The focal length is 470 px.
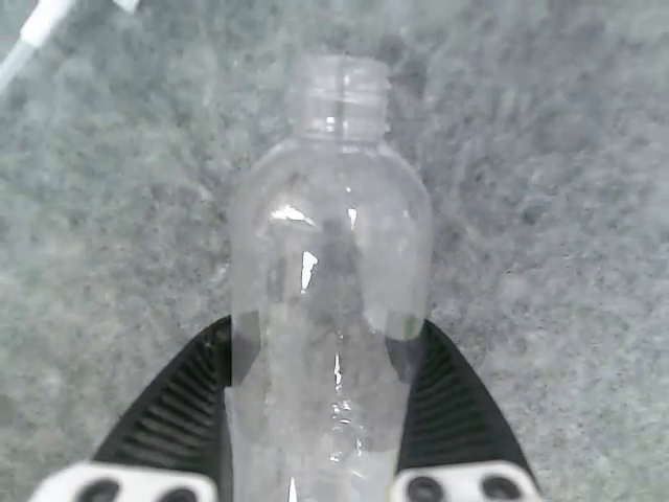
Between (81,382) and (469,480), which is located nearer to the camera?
(469,480)

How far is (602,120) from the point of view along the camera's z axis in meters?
0.13

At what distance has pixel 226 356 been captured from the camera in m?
0.12

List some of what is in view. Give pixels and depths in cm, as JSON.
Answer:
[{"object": "held bottle", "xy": [329, 209], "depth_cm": 11.9}]

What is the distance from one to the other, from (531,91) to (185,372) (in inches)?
4.38

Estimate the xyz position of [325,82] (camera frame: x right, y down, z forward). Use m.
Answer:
(-0.004, -0.041, 0.114)

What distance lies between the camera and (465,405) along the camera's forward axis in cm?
9.5

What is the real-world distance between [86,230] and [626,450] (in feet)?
0.63

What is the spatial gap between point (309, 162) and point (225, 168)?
0.02m

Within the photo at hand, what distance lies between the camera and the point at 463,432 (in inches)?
3.50

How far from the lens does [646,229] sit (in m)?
0.14

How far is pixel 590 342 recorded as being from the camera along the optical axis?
15.4 cm

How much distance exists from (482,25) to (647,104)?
0.174 ft

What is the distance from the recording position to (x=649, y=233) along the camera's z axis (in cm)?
14.3

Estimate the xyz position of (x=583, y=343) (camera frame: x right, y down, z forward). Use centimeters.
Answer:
(7.8, 3.0, 15.3)

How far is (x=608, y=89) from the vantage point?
0.13m
